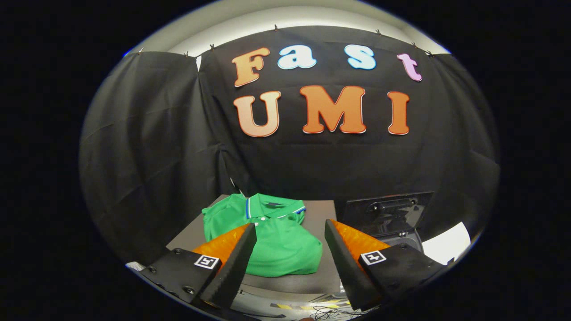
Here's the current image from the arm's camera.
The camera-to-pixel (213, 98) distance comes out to 768 mm.
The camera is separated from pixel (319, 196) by 993 mm.
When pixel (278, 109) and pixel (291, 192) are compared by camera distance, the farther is pixel (291, 192).
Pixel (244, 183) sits 1076 mm from the camera.
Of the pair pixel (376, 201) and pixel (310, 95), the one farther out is pixel (310, 95).
